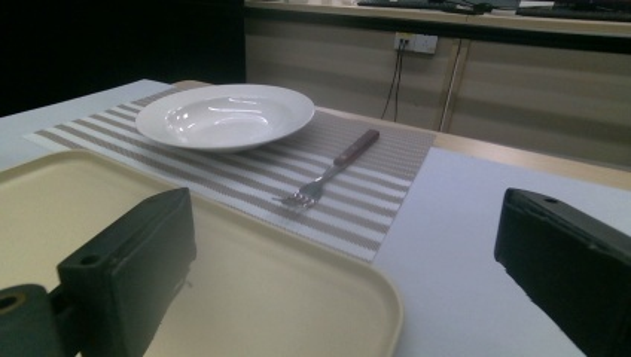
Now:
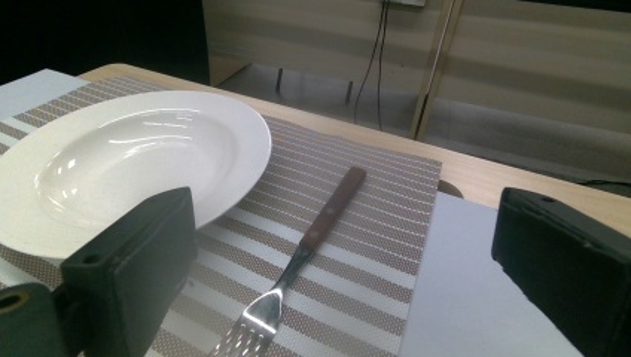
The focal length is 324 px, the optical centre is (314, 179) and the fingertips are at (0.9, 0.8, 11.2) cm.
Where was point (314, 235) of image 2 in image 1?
[343, 157]
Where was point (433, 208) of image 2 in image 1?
[427, 154]
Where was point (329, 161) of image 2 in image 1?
[353, 129]
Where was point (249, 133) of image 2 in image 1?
[299, 106]
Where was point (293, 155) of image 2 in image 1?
[328, 126]
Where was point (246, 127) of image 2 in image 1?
[297, 104]
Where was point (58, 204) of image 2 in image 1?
[177, 133]
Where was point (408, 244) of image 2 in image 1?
[407, 168]
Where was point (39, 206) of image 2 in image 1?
[166, 133]
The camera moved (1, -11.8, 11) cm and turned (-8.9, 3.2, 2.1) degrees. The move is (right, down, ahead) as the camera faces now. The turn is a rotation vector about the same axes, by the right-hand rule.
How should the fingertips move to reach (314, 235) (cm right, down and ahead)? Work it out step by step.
Match in image 1: (343, 157)
Lens distortion: small
Without the rotation = (343, 157) rotated by (8.9, -3.2, -2.1) degrees = (323, 105)
Shift in y = 105 - 235 = -130 px
Pixels from centre = 105 - 179 = -74 px
Depth = (focal length * move down - pixels from centre * move ahead) / shift = (324 * (-11.8) - (-74) * 11) / (-130) = (-3823.2 - (-814)) / (-130) = -3009.2 / (-130) = 23.1 cm
Right of the camera = (x - centre x) * depth / focal length = (314 - 314) * 23.1 / 324 = 0.0 cm
Down from the camera = (y - centre y) * depth / focal length = (235 - 179) * 23.1 / 324 = 4.0 cm
From the fingertips = (right, down, depth) - fingertips = (0.0, 4.0, 23.1) - (0.9, 0.8, 11.2) = (-0.9, 3.2, 11.9) cm
Between the fingers? no
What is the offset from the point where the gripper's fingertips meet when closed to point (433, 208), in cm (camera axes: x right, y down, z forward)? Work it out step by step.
Match in image 1: (427, 154)
Lens distortion: small
Without the rotation = (427, 154) rotated by (8.9, -3.2, -2.1) degrees = (408, 99)
Shift in y = 99 - 208 = -109 px
Pixels from centre = 99 - 179 = -80 px
Depth = (focal length * move down - pixels from centre * move ahead) / shift = (324 * (-11.8) - (-80) * 11) / (-109) = (-3823.2 - (-880)) / (-109) = -2943.2 / (-109) = 27.0 cm
Right of the camera = (x - centre x) * depth / focal length = (433 - 314) * 27.0 / 324 = 9.9 cm
Down from the camera = (y - centre y) * depth / focal length = (208 - 179) * 27.0 / 324 = 2.4 cm
From the fingertips = (right, down, depth) - fingertips = (9.9, 2.4, 27.0) - (0.9, 0.8, 11.2) = (9.0, 1.6, 15.8) cm
Between the fingers? no
